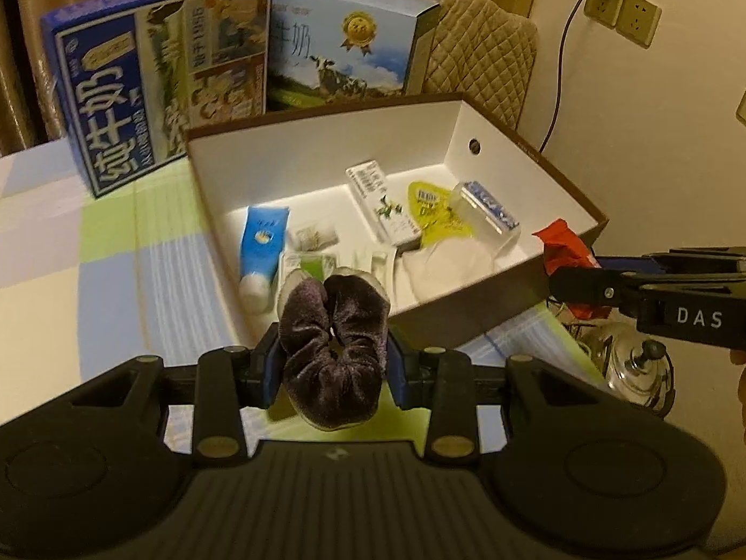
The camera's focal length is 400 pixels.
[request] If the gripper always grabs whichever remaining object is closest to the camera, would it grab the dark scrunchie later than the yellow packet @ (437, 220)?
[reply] No
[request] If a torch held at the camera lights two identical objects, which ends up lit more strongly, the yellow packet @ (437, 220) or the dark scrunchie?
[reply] The dark scrunchie
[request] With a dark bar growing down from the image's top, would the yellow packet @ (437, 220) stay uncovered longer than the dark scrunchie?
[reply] No
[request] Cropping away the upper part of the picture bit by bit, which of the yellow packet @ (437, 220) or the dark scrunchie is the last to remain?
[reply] The dark scrunchie
